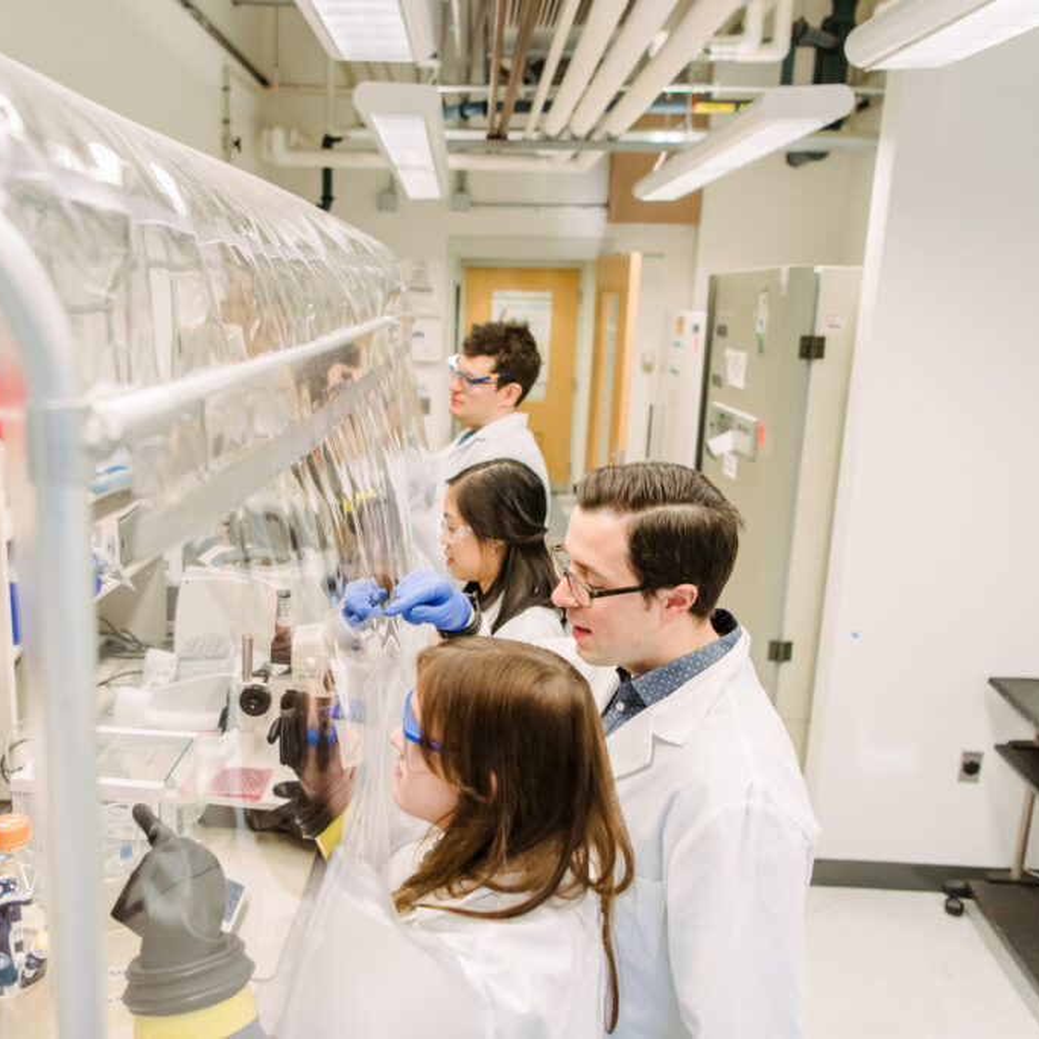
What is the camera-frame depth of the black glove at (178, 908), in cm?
69.8
